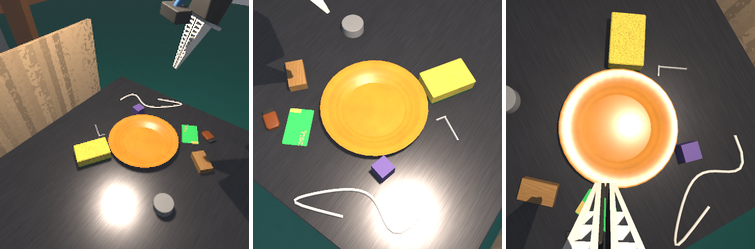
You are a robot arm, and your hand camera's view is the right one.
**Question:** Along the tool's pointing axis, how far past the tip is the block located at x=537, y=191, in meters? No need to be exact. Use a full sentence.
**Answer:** Along the tool axis, the block located at x=537, y=191 sits beyond the tool tip by 0.22 meters.

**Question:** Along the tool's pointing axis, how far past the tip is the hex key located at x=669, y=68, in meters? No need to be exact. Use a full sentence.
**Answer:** Along the tool axis, the hex key located at x=669, y=68 sits beyond the tool tip by 0.34 meters.

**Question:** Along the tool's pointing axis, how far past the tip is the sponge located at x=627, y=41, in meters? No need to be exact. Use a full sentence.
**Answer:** Along the tool axis, the sponge located at x=627, y=41 sits beyond the tool tip by 0.32 meters.

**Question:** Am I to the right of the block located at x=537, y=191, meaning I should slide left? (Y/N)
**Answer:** Y

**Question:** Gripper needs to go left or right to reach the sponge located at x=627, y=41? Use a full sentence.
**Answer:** The side of the gripper that the sponge located at x=627, y=41 is on is the right.

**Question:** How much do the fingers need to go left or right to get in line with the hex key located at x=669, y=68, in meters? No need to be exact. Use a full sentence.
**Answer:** The side offset from the fingertips to the hex key located at x=669, y=68 works out to 0.13 meters to the right.

